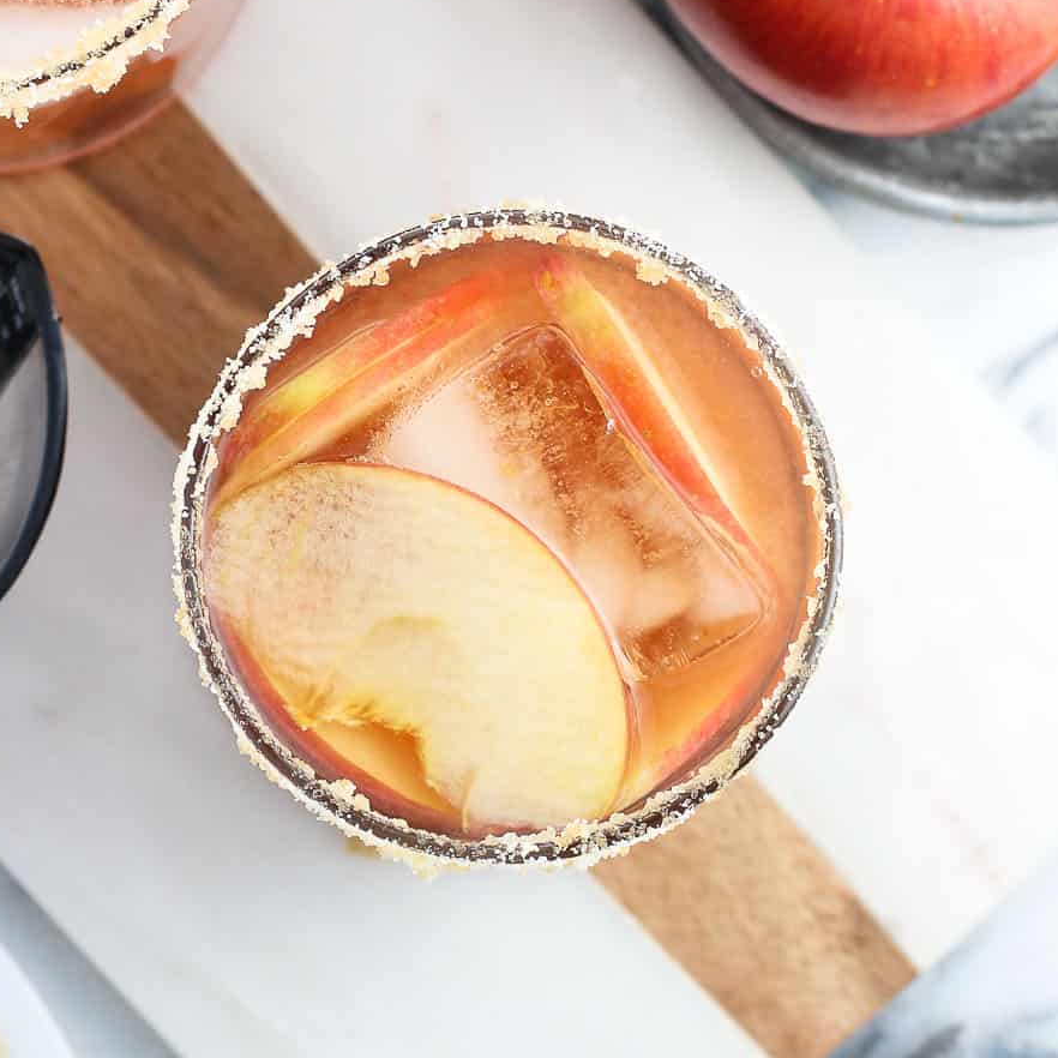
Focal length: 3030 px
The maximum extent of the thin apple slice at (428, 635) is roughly 6.1 centimeters.
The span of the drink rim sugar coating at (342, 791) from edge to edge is 8.6 centimeters.
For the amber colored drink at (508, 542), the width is 8.5 centimeters.
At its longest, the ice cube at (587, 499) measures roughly 5.0 centimeters.
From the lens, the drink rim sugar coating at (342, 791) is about 39.6 centimeters away.
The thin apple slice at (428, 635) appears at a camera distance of 39.1 centimeters.
